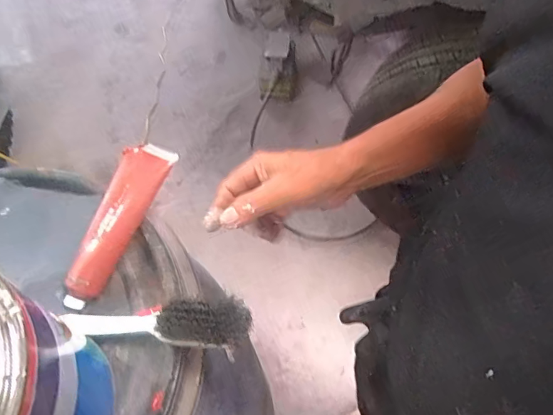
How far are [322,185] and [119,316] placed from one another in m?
0.23

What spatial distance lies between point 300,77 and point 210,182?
2.024ft

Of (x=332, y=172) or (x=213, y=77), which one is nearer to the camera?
(x=332, y=172)

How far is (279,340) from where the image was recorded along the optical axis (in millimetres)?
1365

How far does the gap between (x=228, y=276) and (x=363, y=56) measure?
1.09 metres

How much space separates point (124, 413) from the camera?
391mm

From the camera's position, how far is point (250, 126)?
6.140ft

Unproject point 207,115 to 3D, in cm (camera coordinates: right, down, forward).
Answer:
(-29.3, -39.4, 188.5)

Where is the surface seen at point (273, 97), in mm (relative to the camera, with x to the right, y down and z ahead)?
(-9, -455, 1816)

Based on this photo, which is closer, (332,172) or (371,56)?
(332,172)

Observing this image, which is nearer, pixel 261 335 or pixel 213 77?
pixel 261 335

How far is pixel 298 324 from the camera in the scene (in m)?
1.41

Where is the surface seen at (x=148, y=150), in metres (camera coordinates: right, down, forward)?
(-0.135, -0.060, 0.468)

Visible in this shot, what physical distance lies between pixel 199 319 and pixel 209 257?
110.9cm

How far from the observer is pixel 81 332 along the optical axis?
0.42m

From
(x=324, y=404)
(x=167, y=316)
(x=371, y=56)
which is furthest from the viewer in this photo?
(x=371, y=56)

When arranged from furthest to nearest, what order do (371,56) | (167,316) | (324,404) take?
(371,56), (324,404), (167,316)

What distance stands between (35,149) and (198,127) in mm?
612

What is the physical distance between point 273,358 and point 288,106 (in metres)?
1.04

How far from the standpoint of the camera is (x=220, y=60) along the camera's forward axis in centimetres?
208.9

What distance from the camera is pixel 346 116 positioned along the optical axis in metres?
2.08

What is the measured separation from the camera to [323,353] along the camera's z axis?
4.465ft

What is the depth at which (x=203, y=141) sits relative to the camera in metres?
1.80
